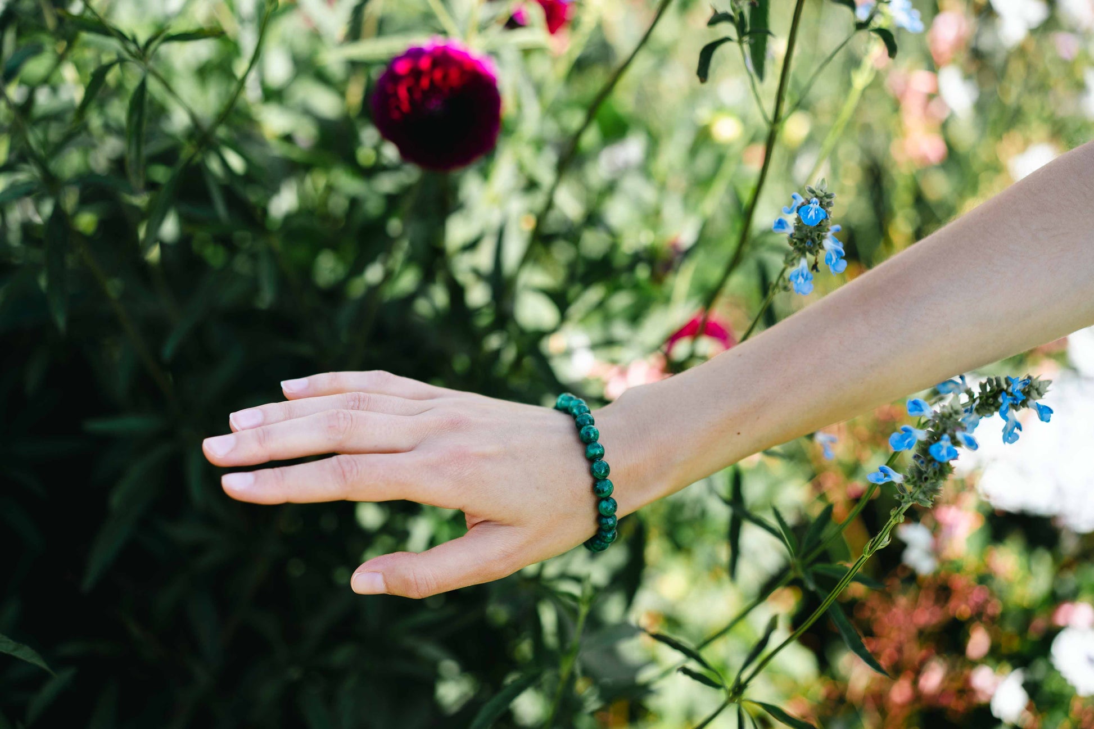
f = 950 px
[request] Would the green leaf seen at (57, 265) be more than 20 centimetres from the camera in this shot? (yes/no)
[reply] Yes.
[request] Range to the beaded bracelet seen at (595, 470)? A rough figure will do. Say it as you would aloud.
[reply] Thirty-eight centimetres.
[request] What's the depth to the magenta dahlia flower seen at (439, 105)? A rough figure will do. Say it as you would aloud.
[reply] Fifty-three centimetres.
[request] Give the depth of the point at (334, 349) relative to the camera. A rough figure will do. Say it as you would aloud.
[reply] Sixty-one centimetres.
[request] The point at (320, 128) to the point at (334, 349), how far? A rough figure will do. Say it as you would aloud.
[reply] Twenty centimetres.
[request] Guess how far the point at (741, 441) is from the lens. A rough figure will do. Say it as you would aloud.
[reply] Thirty-nine centimetres.
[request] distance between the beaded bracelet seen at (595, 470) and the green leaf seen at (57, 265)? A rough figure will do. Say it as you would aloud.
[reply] Thirty-one centimetres.
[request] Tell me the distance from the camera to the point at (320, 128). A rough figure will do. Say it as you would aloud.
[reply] Seventy-two centimetres.
